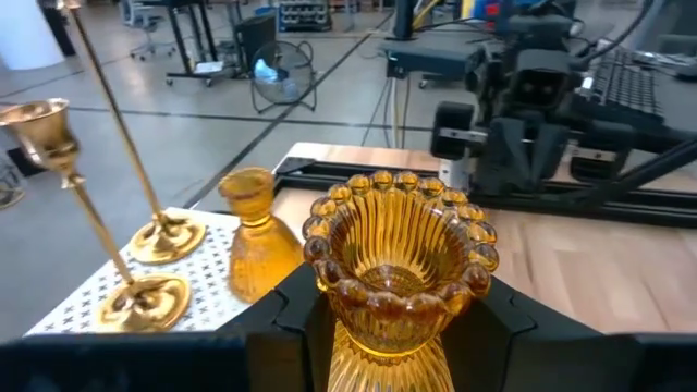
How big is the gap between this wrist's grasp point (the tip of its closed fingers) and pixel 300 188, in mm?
551

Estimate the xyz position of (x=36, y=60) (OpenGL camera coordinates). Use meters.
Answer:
(-3.881, 1.717, -4.299)

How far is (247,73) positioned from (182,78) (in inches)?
36.77

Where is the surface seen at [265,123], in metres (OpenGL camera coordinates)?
(-0.755, 0.666, -3.076)

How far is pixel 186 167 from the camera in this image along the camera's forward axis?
2491 mm

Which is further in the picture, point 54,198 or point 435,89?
point 435,89

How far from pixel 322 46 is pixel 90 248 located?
12.773 ft

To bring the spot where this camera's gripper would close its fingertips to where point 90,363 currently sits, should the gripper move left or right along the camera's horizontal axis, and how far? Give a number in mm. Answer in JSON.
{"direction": "left", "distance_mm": 37}

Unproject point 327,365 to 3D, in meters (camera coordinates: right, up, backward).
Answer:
(-0.006, -0.040, -0.084)

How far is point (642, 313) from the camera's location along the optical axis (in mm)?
406

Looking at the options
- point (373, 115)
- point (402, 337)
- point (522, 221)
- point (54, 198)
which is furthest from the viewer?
point (373, 115)

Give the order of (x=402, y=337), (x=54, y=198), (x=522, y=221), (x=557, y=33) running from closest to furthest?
(x=402, y=337) < (x=557, y=33) < (x=522, y=221) < (x=54, y=198)

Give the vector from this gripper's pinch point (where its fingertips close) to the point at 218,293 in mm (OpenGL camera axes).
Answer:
(-117, -56, -172)

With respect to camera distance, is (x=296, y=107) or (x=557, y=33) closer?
(x=557, y=33)

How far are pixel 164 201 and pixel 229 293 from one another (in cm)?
215.0

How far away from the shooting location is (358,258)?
92mm

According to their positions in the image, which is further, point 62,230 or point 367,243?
point 62,230

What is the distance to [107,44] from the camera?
492.0cm

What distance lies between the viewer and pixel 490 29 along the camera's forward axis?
40.73 inches

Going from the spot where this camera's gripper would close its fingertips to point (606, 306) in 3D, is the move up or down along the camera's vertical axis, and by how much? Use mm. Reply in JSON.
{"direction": "down", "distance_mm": 108}

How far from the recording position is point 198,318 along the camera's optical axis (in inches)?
10.33

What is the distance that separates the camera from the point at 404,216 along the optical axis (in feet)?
0.287

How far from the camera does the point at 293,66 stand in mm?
3479

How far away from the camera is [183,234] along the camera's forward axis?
0.327 m

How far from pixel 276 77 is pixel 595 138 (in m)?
3.239

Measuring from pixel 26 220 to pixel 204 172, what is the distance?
3.367ft

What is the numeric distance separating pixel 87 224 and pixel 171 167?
0.664 meters
